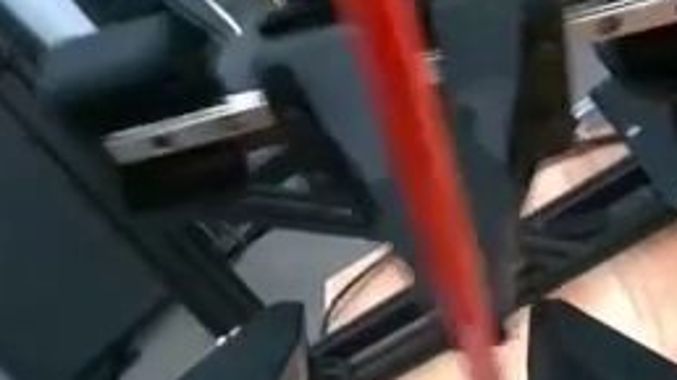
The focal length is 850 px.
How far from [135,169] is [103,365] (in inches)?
129.70

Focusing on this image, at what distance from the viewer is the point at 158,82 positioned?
20.0 centimetres

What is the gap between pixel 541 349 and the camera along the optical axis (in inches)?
3.94

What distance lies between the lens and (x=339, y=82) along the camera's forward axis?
191 millimetres

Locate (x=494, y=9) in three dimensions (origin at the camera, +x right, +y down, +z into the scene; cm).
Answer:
(3.3, -3.9, 18.1)

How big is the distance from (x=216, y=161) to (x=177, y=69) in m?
0.028

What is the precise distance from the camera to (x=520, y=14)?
181mm

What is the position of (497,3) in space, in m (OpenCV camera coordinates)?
(0.034, -0.040, 0.181)

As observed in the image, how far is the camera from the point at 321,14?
200mm

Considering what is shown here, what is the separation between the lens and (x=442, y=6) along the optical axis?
183 mm

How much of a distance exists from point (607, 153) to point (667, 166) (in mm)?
93

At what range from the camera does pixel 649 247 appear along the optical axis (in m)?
0.586

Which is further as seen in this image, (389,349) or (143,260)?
(389,349)

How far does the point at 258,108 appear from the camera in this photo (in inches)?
8.08

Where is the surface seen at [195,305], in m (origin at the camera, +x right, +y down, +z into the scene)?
(-0.104, 0.084, 0.621)

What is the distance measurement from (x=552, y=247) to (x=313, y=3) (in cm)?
44.5

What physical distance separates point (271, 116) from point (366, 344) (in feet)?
1.660

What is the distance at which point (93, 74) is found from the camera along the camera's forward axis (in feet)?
0.659

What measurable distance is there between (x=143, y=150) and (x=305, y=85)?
47 mm
